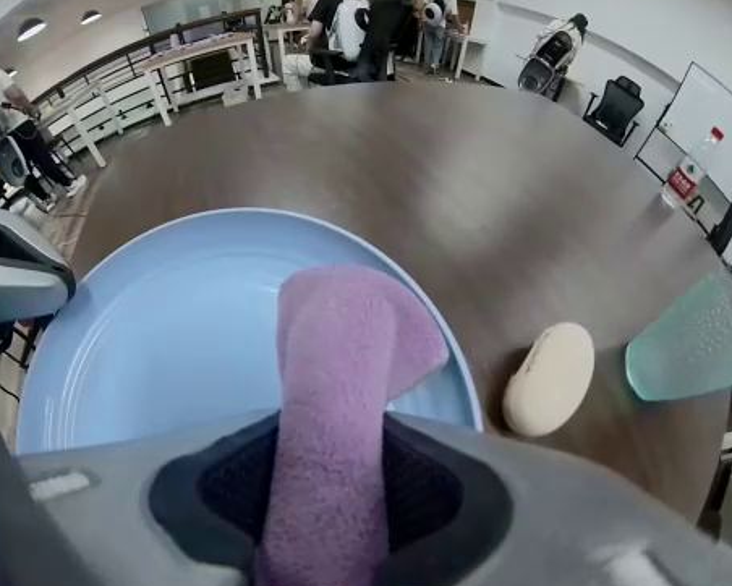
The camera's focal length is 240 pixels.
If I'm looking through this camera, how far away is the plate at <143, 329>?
about 117 millimeters
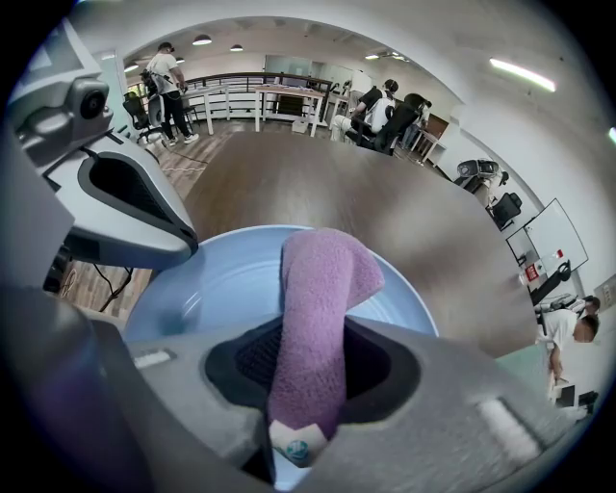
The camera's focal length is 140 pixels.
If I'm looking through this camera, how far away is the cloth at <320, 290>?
about 90 millimeters
